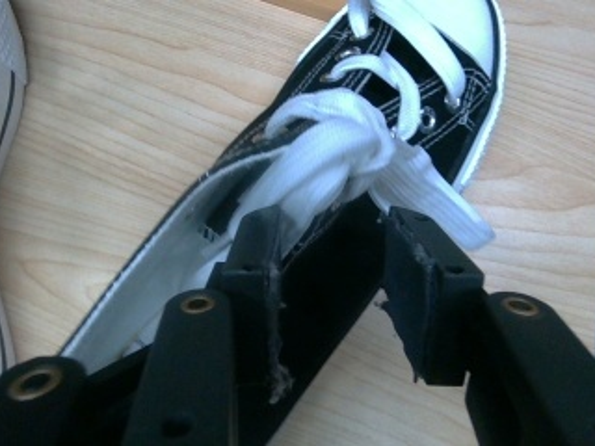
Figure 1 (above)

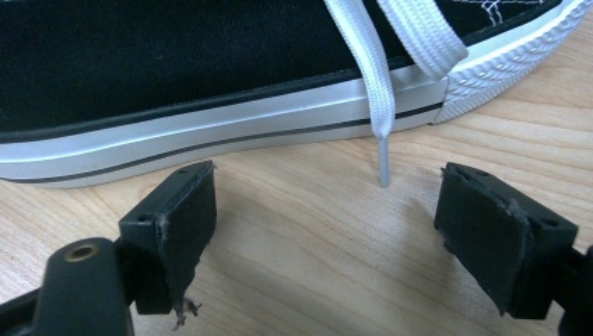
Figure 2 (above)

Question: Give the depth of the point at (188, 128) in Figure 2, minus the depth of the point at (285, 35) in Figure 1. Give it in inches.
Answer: -4.9 inches

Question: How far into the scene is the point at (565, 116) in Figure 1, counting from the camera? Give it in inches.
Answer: 8.5 inches

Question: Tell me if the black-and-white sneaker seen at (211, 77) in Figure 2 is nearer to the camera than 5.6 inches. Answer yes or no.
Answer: Yes

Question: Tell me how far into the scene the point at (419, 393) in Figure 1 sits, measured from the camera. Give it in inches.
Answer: 6.5 inches

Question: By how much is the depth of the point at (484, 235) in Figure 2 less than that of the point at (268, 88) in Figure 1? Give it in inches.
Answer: 5.3 inches

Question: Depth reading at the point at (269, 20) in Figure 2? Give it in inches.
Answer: 3.4 inches

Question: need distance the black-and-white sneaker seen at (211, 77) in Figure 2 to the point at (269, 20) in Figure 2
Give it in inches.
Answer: 0.9 inches

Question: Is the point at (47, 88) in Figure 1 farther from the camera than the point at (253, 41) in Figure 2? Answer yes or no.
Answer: Yes

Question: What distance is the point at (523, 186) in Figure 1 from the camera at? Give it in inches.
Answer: 7.9 inches

